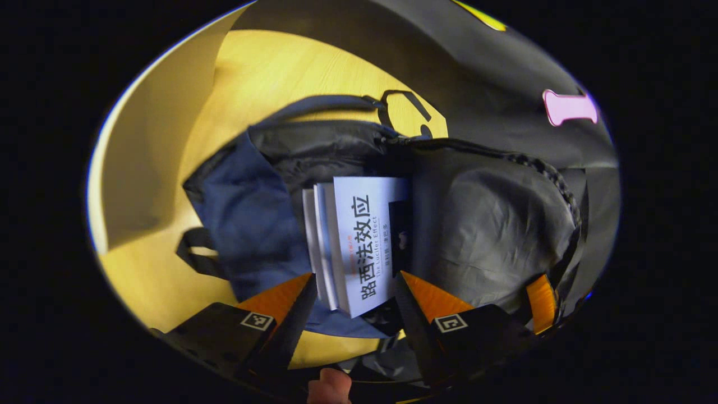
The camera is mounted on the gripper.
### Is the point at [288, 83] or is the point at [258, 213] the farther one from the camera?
the point at [288, 83]

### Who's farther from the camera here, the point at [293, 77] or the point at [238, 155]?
the point at [293, 77]

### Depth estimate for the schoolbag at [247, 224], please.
6.1 in

